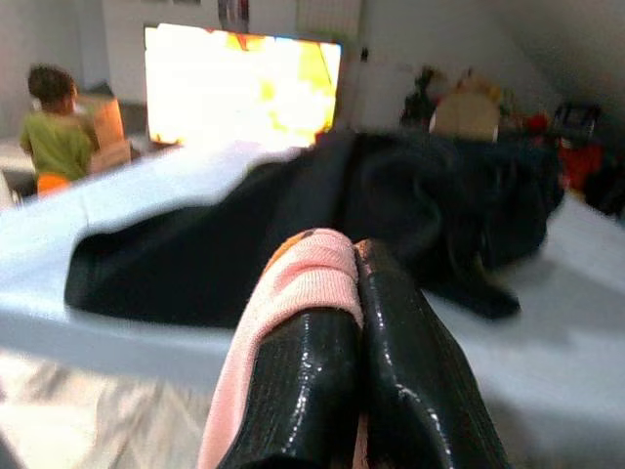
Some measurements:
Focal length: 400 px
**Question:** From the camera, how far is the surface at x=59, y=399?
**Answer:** 107.5 cm.

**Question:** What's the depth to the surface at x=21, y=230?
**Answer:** 34.0 cm.

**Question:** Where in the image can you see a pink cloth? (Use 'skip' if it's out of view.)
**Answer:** x=292, y=294

